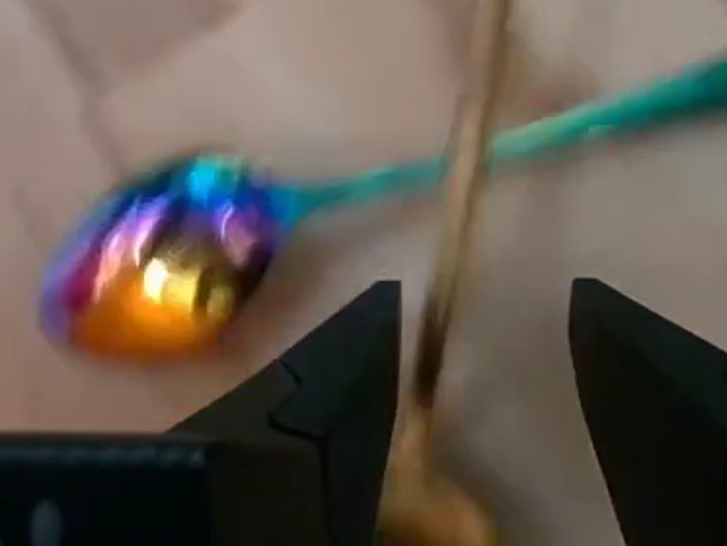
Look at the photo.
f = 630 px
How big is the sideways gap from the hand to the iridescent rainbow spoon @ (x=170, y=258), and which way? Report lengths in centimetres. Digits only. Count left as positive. +5.2
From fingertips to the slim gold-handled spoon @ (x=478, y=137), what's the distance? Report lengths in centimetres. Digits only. 3.2
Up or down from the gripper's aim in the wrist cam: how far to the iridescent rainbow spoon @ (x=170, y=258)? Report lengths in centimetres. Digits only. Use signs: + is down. -1.3
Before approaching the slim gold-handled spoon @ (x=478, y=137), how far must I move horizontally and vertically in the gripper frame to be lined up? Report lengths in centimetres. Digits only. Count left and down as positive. +0.2, -2.6
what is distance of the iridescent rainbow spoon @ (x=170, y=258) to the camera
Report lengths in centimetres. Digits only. 9.9
